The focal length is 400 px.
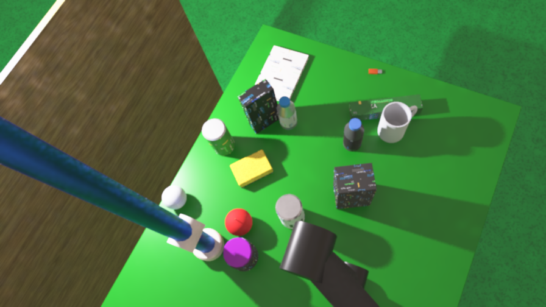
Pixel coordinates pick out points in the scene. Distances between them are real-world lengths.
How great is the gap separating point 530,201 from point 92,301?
200.2 cm

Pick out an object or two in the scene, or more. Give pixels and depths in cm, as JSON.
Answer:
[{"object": "bottle", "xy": [286, 113], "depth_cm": 109.0}, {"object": "box", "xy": [378, 105], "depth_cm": 113.3}, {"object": "ball", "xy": [174, 197], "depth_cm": 108.2}]

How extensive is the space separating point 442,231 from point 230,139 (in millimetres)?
617

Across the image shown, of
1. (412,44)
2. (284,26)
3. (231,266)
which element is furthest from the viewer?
(284,26)

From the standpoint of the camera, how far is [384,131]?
3.554 ft

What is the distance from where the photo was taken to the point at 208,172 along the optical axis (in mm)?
1165

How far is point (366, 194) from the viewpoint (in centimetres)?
95.4

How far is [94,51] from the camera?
118.7 cm

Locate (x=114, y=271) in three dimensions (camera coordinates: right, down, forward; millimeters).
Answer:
(-704, 528, 1772)

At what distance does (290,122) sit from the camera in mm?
1139

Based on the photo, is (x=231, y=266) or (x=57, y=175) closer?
(x=57, y=175)

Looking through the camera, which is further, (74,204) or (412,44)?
(412,44)

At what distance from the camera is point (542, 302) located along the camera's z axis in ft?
5.51

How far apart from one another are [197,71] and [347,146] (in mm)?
925

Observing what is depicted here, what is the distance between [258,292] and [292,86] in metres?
0.60

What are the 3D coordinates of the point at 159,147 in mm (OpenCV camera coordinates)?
(-490, -28, 1723)

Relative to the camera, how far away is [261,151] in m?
1.13

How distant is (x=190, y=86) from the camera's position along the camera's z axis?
1.76 meters
